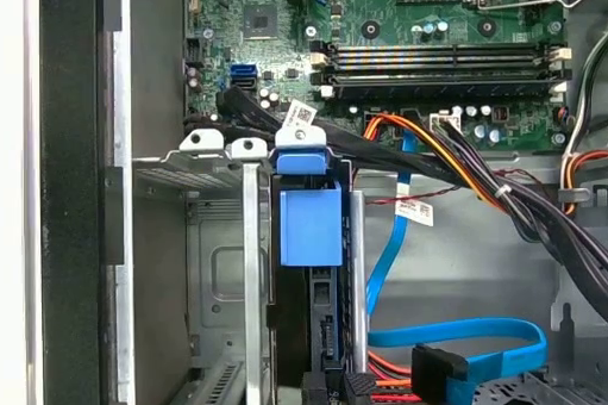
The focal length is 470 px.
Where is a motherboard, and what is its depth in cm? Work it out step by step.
Position in the image: (353, 19)
Edge pixels: (187, 36), (564, 36)
Size in the image = 564 − 187 = 377 px
Real size ≈ 24.5 cm
Depth = focal length × real size / size in the image = 470 × 24.5 / 377 = 30.5 cm
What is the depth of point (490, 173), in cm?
24.7
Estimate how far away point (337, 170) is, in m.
0.172
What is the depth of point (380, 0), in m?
0.306
